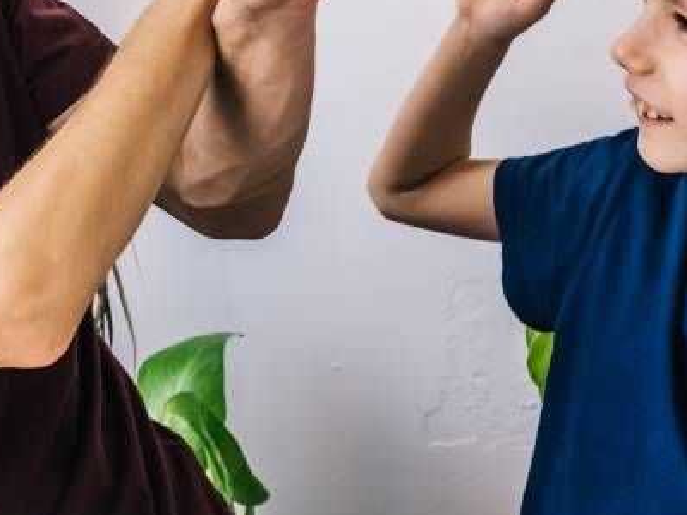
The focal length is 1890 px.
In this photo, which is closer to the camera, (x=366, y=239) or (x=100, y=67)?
(x=100, y=67)

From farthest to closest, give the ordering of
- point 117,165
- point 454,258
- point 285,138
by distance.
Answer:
point 454,258
point 285,138
point 117,165

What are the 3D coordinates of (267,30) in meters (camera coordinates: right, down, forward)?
(-0.05, -0.16, 1.30)

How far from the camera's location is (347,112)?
209cm

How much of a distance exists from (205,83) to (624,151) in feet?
1.13

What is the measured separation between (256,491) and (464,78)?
0.73 meters

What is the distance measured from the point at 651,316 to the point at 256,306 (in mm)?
884

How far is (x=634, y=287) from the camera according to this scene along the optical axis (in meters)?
1.38

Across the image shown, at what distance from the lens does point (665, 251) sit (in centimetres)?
137

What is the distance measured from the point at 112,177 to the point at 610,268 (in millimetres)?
412

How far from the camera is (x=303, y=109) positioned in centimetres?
138

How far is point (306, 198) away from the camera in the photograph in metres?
2.13

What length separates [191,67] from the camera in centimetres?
127

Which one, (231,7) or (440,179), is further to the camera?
(440,179)

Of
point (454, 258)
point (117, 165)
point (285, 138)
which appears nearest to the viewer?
point (117, 165)

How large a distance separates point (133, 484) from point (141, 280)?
0.72m

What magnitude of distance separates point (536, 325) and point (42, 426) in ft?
1.30

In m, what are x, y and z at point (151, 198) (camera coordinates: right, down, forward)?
(-0.13, -0.04, 1.25)

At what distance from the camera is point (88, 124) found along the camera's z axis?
3.93 feet

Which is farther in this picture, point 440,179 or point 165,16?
point 440,179

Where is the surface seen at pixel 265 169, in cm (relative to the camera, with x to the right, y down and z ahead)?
(-6, -7, 144)

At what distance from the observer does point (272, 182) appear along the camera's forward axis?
148 cm

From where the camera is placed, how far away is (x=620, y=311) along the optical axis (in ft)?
4.55
